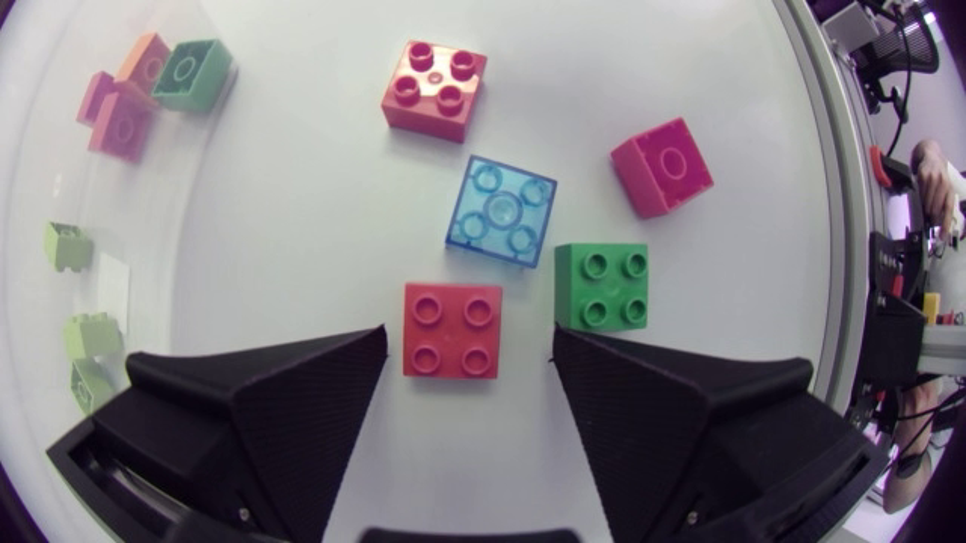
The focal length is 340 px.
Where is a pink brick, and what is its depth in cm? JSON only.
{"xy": [658, 163], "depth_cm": 11.5}
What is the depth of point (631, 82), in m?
0.138
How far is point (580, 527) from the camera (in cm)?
12.2
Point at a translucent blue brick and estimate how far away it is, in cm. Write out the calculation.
Position in the image: (504, 204)
Opposite edges: (458, 199), (547, 224)
Apparent size = sqrt((547 - 458)^2 + (224 - 199)^2) = 92 px
Actual size: about 3.1 cm
Distance from the camera = focal length * actual size / apparent size = 340 * 3.1 / 92 = 11.5 cm
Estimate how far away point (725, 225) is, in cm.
13.6
